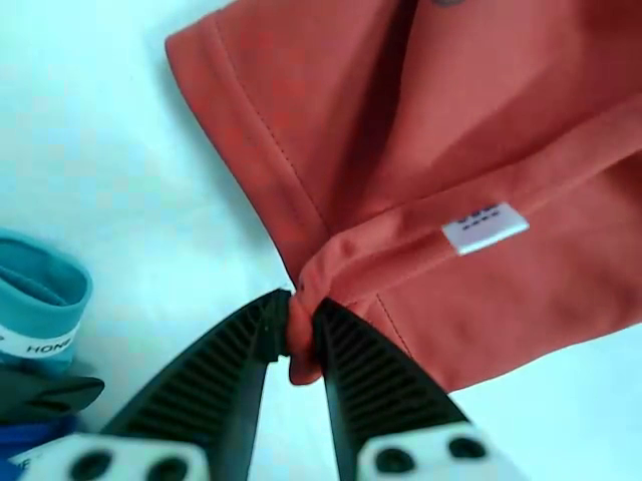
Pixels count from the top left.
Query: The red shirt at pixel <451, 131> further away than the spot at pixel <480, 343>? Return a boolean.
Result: False
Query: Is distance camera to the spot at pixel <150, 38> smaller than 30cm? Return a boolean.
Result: True
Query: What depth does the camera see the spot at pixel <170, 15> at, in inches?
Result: 5.0in or so.
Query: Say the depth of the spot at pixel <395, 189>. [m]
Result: Around 0.148m.
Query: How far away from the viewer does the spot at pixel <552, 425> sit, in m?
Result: Somewhere near 0.196m.
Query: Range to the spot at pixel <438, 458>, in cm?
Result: The depth is 7.2cm.
